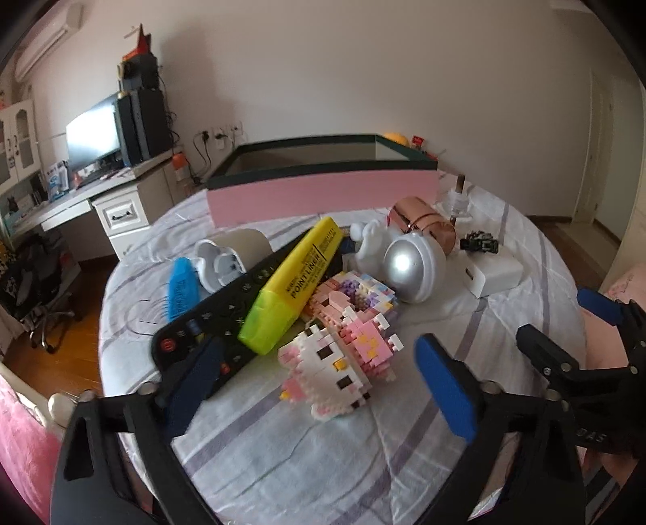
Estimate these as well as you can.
Q1. Hooking the black remote and towing it leftward across the picture would take it which way, away from the centre or toward the centre?
A1. away from the centre

Q2. From the middle of the image, which direction, right or left, should a sideways sweep go so that it meets the copper cylinder at (422, 222) on its way to the border?
A2. right

Q3. Is less or more of the black remote found on the photo's left half than on its right half?
A3. more

Q4. Trimming the picture strip by strip from its bottom, does the copper cylinder at (422, 222) survive longer than the black remote?
A4. yes

Q5. Of the statements the black remote is nearer or the copper cylinder at (422, 222) is nearer, regarding closeness to the lens, which one is an error?
A5. the copper cylinder is nearer

Q6. In a horizontally flipped print of this photo, which half, left or right, should you tell a friend to check for the copper cylinder at (422, 222)?
A6. left

